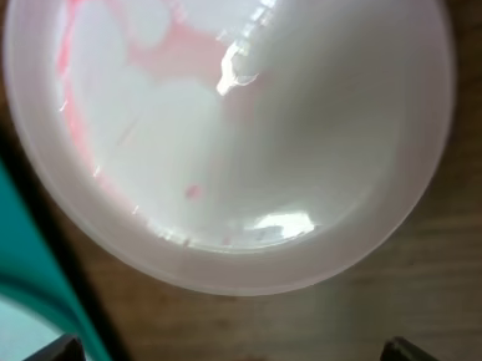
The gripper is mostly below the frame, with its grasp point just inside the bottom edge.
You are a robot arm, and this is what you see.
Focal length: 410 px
The hand-frame displacement from the fingertips to the white plate @ column 232, row 110 is zero centimetres right, four centimetres up and twelve centimetres forward.
